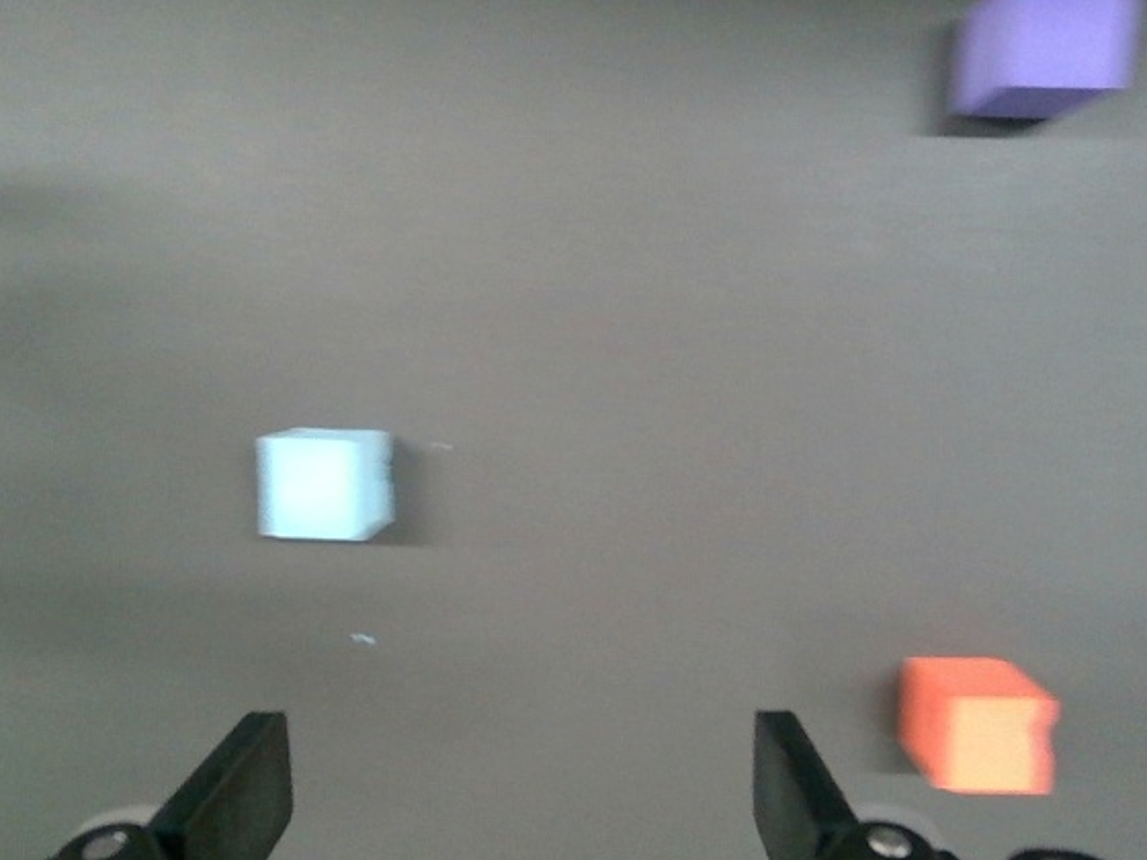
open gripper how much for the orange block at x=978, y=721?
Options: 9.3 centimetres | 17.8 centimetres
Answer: 9.3 centimetres
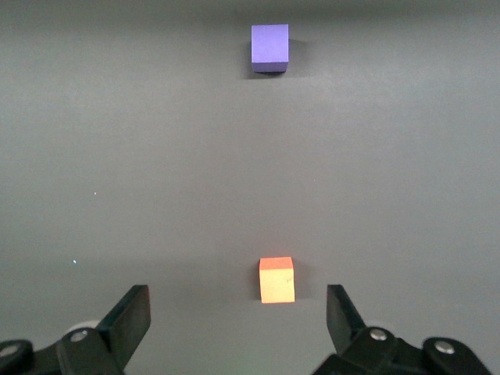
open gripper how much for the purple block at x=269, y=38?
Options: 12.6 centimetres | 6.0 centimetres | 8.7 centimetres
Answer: 6.0 centimetres
